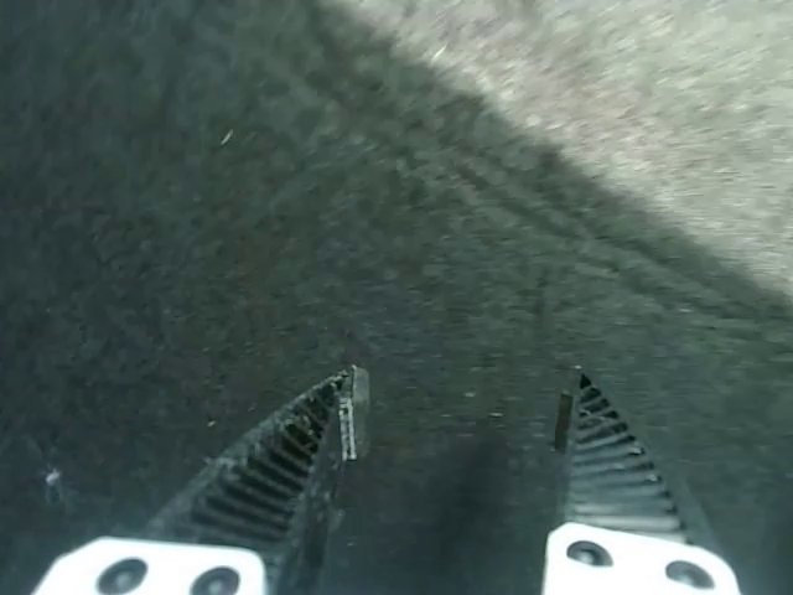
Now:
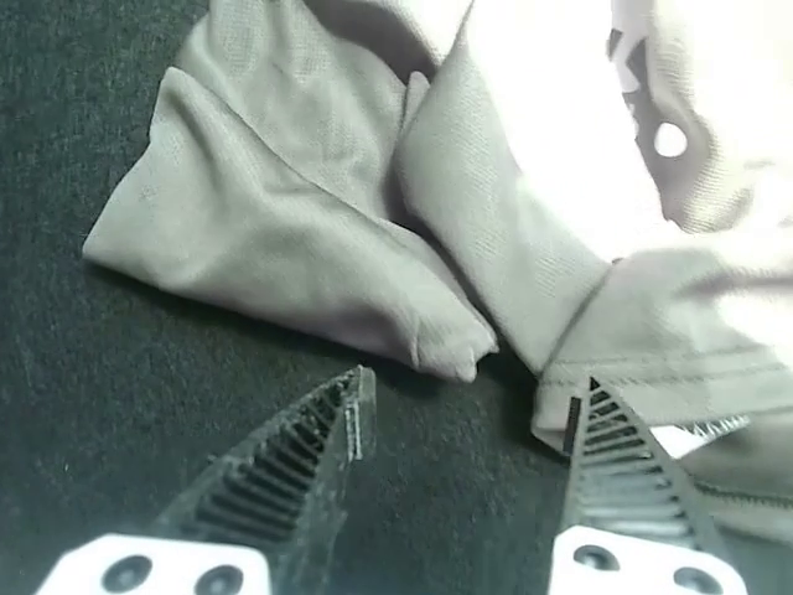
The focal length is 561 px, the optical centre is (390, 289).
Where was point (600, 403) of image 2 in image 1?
on the gripper
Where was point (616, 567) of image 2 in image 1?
on the gripper
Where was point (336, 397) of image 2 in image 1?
on the gripper
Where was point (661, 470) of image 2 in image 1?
on the gripper
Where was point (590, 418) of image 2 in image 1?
on the gripper
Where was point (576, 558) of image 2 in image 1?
on the gripper
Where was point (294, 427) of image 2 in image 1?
on the gripper
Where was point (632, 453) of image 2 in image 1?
on the gripper
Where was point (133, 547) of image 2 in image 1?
on the gripper
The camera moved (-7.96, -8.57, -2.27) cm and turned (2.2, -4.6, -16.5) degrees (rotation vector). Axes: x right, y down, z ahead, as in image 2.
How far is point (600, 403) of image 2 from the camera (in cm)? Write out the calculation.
Match in image 1: it moves with the camera, so can't triangulate
Estimated depth ~ 11.1 cm
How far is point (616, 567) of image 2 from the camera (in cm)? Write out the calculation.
Match in image 1: it moves with the camera, so can't triangulate
Estimated depth ~ 7.3 cm
